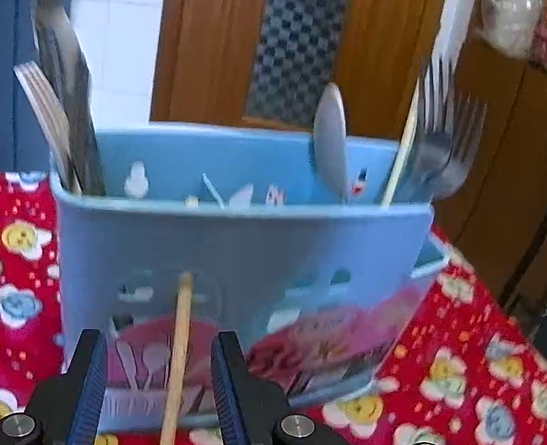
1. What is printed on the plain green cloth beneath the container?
The cloth is not plain green; it is red and printed with colourful flowers.
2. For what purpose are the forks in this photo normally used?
Forks are normally used for picking up and eating food.
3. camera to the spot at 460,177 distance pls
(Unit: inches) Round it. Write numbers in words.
Nine inches.
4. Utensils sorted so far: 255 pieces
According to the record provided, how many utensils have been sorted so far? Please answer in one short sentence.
A total of 255 pieces have been sorted so far.
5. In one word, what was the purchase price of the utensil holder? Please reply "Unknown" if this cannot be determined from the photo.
Unknown
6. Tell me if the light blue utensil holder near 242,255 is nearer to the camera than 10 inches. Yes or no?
Yes.
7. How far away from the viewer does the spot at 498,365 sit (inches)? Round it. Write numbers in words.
Eleven inches.
